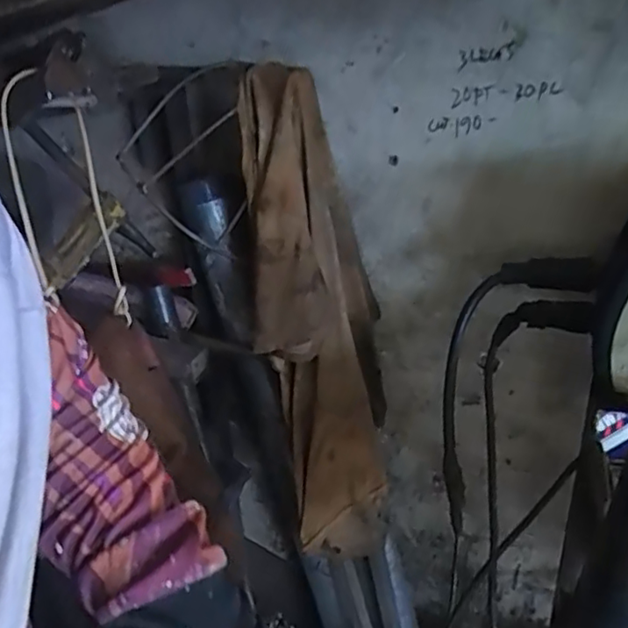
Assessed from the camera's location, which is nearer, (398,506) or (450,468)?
(450,468)

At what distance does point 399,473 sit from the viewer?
107.4 cm

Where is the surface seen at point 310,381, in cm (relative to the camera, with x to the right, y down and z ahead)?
(-0.4, 9.3, 85.8)

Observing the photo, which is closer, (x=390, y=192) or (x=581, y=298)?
(x=581, y=298)

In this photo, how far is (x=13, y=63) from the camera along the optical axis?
0.537m

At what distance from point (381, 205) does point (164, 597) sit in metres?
0.658

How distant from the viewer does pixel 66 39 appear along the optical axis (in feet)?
1.774

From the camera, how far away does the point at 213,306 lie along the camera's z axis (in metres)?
0.936

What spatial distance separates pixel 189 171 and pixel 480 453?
64.1 cm

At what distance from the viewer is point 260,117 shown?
689mm

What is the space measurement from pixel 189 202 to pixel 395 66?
332mm

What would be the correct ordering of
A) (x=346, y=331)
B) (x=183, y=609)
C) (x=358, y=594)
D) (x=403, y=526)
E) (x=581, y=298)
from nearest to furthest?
(x=183, y=609) < (x=581, y=298) < (x=346, y=331) < (x=358, y=594) < (x=403, y=526)

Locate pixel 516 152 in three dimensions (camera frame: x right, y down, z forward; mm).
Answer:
(267, -214, 817)

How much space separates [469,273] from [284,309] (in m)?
0.277

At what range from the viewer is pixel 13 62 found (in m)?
0.538

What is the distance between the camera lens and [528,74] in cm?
73.4

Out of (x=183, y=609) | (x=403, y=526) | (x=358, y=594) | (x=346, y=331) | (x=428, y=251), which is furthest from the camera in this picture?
(x=403, y=526)

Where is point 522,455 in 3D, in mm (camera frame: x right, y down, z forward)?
(329, 224, 977)

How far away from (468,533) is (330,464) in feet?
1.012

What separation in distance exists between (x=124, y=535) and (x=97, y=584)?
0.031m

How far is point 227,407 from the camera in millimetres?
1110

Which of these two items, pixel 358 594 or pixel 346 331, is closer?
pixel 346 331

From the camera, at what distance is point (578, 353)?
805 millimetres
